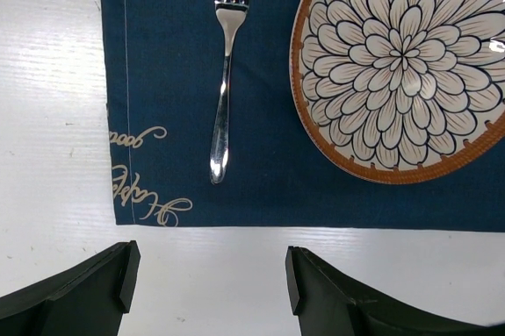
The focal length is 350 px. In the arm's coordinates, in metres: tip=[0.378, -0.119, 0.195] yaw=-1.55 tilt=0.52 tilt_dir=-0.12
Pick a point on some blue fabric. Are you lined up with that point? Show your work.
Blue fabric: at (281, 183)
Spot straight below the gripper: (203, 162)
Offset right in the image ≈ 0.073 m
Offset up in the image ≈ -0.022 m
Image right, in the arm's axes = (cos(yaw), sin(yaw)) = (cos(-1.55), sin(-1.55)) = (0.021, -1.000)
Image up, in the arm's axes = (-sin(yaw), cos(yaw)) = (1.000, 0.021)
Move = offset right × image right + offset up × image up = 0.073 × (0.021, -1.000) + (-0.022) × (1.000, 0.021) = (-0.020, -0.073) m
Target = tip + move = (0.378, -0.119) + (-0.020, -0.073) = (0.358, -0.192) m
Length of the move = √((-0.020)² + (-0.073)²) = 0.076 m
Lined up (within 0.02 m)? 0.076 ≥ 0.02, so no
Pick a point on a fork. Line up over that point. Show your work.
Fork: at (233, 19)
Spot straight below the gripper: (203, 162)
Offset right in the image ≈ 0.025 m
Offset up in the image ≈ 0.114 m
Image right, in the arm's axes = (cos(yaw), sin(yaw)) = (cos(-1.55), sin(-1.55)) = (0.021, -1.000)
Image up, in the arm's axes = (-sin(yaw), cos(yaw)) = (1.000, 0.021)
Move = offset right × image right + offset up × image up = 0.025 × (0.021, -1.000) + 0.114 × (1.000, 0.021) = (0.115, -0.023) m
Target = tip + move = (0.378, -0.119) + (0.115, -0.023) = (0.493, -0.142) m
Length of the move = √(0.115² + (-0.023)²) = 0.117 m
Lined up before moving (within 0.02 m)? 0.117 ≥ 0.02, so no
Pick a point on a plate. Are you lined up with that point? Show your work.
Plate: at (398, 79)
Spot straight below the gripper: (203, 162)
Offset right in the image ≈ 0.166 m
Offset up in the image ≈ 0.072 m
Image right, in the arm's axes = (cos(yaw), sin(yaw)) = (cos(-1.55), sin(-1.55)) = (0.021, -1.000)
Image up, in the arm's axes = (-sin(yaw), cos(yaw)) = (1.000, 0.021)
Move = offset right × image right + offset up × image up = 0.166 × (0.021, -1.000) + 0.072 × (1.000, 0.021) = (0.075, -0.164) m
Target = tip + move = (0.378, -0.119) + (0.075, -0.164) = (0.453, -0.283) m
Length of the move = √(0.075² + (-0.164)²) = 0.180 m
Lined up (within 0.02 m)? 0.180 ≥ 0.02, so no
